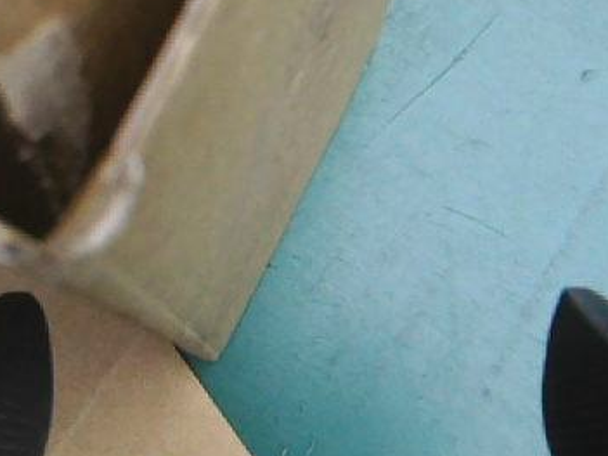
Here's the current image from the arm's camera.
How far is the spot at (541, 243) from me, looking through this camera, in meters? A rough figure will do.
0.24 m.
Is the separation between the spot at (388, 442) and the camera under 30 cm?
Yes.
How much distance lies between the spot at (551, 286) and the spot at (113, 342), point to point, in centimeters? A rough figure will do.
12 cm.
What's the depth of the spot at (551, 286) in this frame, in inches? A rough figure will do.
9 in.
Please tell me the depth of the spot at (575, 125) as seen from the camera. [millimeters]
248 mm.
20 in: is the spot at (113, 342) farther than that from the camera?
No.
